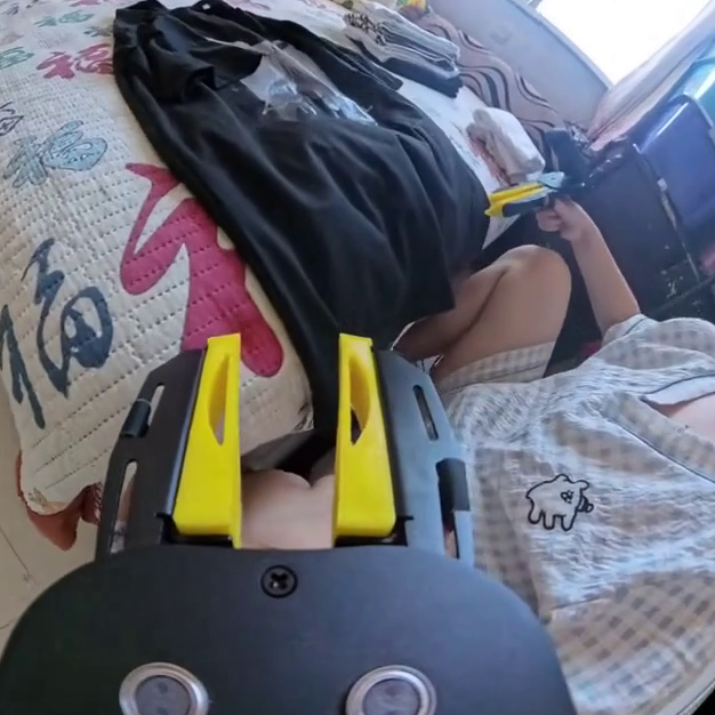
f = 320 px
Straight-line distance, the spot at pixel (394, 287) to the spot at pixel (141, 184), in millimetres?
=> approx 234 mm
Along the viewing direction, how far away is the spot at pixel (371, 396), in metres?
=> Close to 0.094 m.
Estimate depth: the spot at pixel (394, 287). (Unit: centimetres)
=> The spot at pixel (394, 287) sits about 30.3 cm away.
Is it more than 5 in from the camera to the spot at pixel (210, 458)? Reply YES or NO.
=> NO.
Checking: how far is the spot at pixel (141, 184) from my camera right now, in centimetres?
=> The spot at pixel (141, 184) sits about 16.5 cm away.
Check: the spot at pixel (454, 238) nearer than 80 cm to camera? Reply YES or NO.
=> YES.
